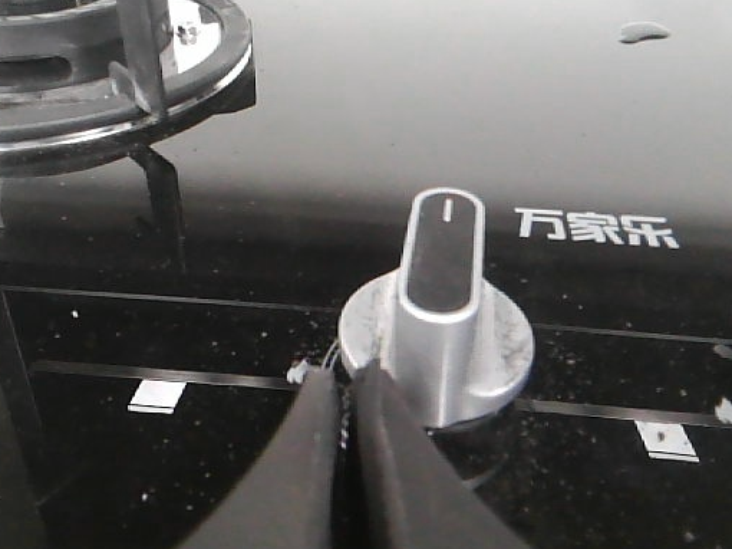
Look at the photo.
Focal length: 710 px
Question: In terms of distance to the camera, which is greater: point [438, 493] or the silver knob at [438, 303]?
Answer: silver knob at [438, 303]

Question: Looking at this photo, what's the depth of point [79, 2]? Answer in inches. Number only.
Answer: 11.6

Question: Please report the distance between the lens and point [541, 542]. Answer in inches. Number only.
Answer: 5.5

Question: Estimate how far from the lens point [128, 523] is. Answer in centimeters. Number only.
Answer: 13.9

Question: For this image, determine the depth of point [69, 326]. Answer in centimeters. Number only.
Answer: 17.7

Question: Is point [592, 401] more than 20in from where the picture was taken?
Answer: nope

